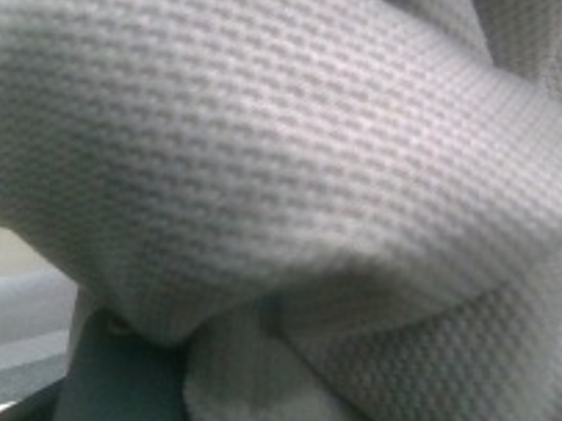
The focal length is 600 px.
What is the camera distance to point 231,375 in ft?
0.218

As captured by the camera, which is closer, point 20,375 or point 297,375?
point 297,375

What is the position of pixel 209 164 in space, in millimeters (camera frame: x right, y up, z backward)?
(-6, 4, -52)

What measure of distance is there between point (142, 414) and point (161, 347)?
0.034 ft

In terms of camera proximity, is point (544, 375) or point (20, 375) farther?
point (20, 375)

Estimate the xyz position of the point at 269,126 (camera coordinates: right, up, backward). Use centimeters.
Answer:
(-0.1, 0.7, -5.2)

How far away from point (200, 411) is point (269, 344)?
1.0 cm

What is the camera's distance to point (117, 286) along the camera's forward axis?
0.065 metres

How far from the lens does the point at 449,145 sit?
0.055 m

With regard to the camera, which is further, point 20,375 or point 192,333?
point 20,375

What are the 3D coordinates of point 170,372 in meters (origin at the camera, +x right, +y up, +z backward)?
(-0.012, -0.018, -0.067)

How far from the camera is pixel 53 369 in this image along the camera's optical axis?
1.451 metres

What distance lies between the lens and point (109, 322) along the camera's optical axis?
0.245 ft

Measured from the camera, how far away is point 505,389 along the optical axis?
6.1cm

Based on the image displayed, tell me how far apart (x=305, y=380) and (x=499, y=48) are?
4.2 cm

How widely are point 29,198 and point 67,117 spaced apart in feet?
0.040

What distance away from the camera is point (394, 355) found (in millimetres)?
63

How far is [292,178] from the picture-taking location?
5.2 cm

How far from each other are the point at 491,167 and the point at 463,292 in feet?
0.040

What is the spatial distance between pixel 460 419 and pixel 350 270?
22 millimetres

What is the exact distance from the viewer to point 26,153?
2.26 inches
